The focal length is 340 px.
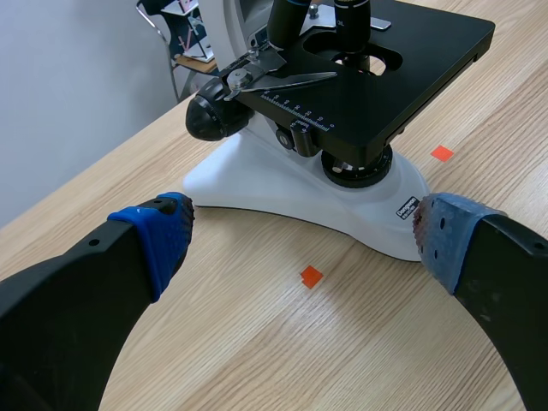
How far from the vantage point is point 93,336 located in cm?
7.8

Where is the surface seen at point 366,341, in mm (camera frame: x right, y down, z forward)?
(79, 116, 299)

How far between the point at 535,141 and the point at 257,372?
0.387m

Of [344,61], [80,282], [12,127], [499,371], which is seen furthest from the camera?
[12,127]

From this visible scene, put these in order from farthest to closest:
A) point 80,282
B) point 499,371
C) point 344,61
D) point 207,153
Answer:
point 207,153 > point 499,371 > point 344,61 > point 80,282

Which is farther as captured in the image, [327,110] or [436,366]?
[436,366]

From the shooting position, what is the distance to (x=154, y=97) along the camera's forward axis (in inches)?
57.05

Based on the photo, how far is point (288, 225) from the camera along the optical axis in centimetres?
38.3

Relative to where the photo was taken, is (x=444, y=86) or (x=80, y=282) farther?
(x=444, y=86)

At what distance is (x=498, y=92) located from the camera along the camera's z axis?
0.427 meters

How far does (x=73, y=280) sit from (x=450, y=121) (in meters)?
0.451

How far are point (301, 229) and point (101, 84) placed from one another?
123.2 cm

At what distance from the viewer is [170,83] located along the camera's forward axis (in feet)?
4.856

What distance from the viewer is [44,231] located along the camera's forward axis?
468 millimetres

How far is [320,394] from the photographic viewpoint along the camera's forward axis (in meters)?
0.283

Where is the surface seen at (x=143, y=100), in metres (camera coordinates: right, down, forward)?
(-0.565, -0.470, 1.418)

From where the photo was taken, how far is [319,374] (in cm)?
29.2

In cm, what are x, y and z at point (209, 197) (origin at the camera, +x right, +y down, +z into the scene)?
(-7.8, -1.7, 39.2)

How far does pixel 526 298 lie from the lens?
0.253 feet

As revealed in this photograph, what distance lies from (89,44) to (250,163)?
1.163 m

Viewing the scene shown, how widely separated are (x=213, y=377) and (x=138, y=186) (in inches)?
11.34

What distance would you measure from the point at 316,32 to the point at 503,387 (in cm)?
31.1

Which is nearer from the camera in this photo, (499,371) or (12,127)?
(499,371)
